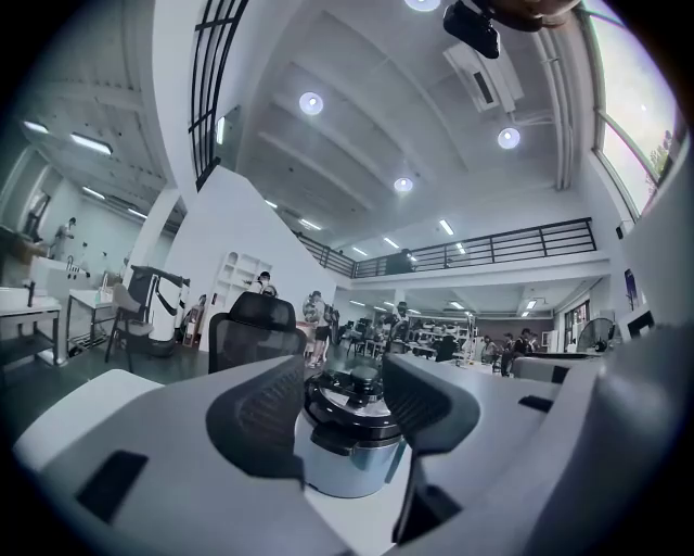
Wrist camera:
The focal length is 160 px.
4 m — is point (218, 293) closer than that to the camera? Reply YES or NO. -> YES
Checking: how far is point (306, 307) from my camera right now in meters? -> 3.97 m
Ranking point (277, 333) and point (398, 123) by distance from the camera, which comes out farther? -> Point (398, 123)
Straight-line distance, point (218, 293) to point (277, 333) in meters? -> 2.84 m
